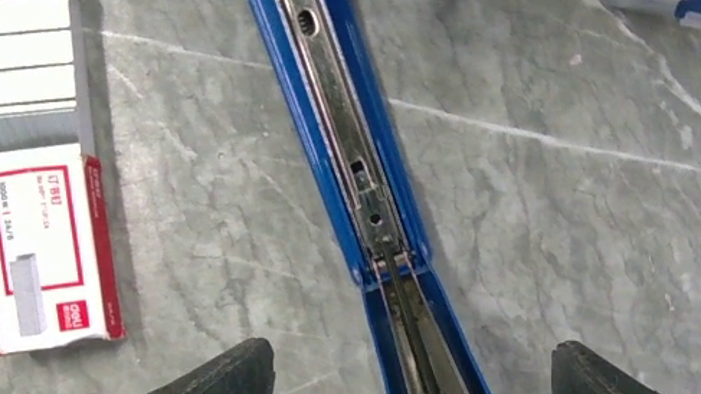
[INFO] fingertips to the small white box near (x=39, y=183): 156 mm
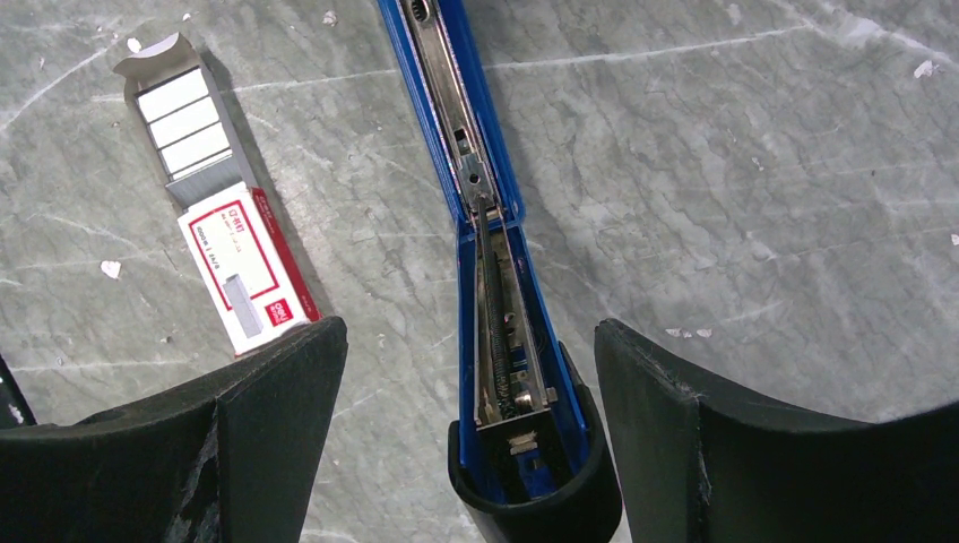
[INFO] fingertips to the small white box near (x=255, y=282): 118 mm
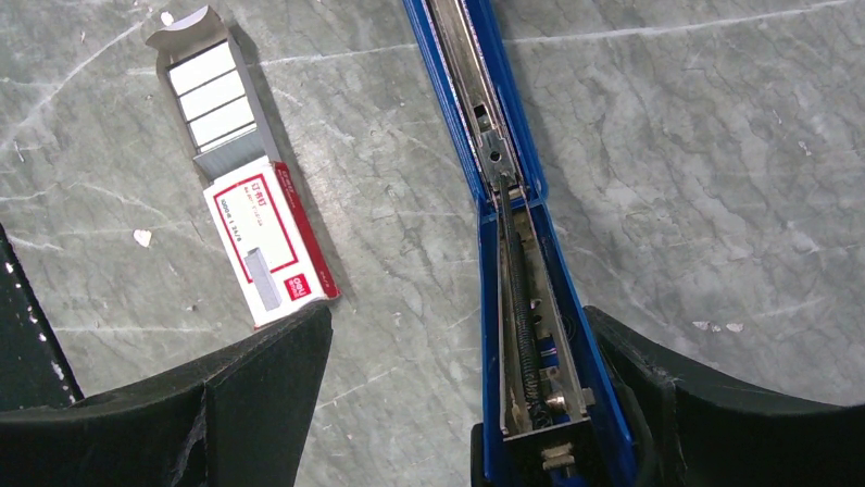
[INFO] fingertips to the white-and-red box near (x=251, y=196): 118 mm
